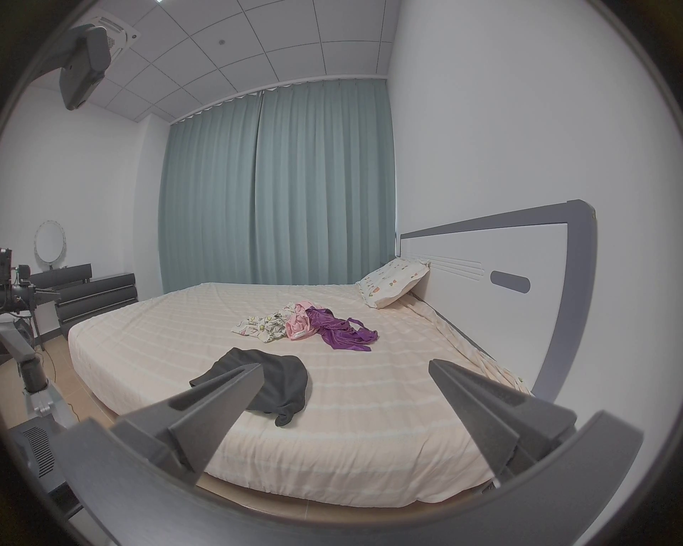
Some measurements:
How far from the camera would you say the point at (331, 210) is? No need to be exact. Don't use digits.
Six feet.
The point at (232, 124) further away than the point at (419, 354)? Write 1 for yes and 0 for no.
1
Camera-to-point at (324, 138) range? No need to be exact. Don't use digits.
Six feet.
